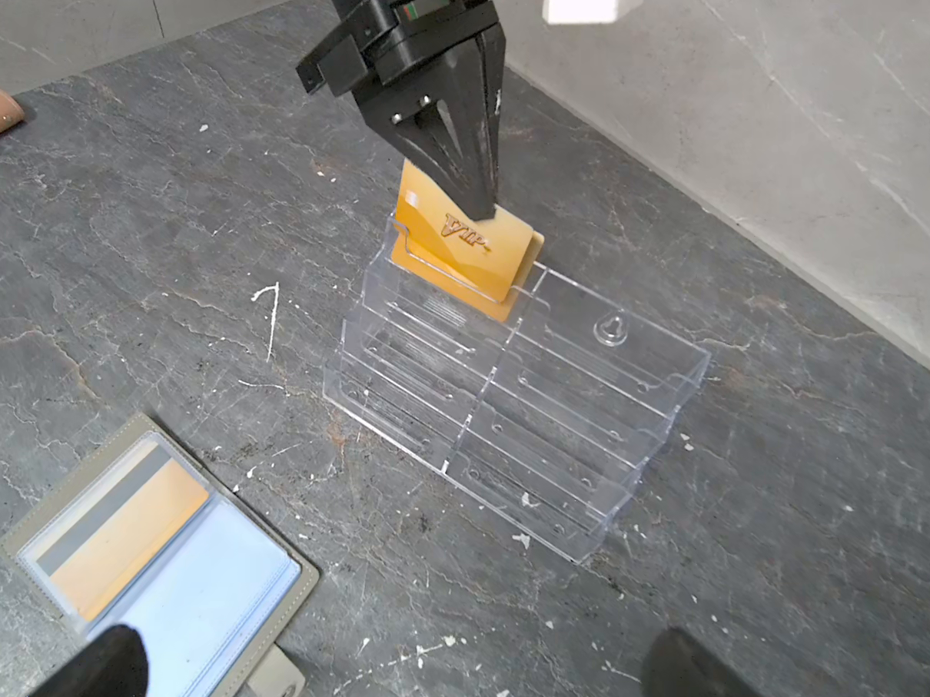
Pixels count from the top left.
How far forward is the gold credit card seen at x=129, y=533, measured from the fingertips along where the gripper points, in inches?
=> about 6.5 inches
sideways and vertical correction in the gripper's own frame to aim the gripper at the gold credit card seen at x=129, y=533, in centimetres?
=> 16.3 centimetres left; 13.5 centimetres down
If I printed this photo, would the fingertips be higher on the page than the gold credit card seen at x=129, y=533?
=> no
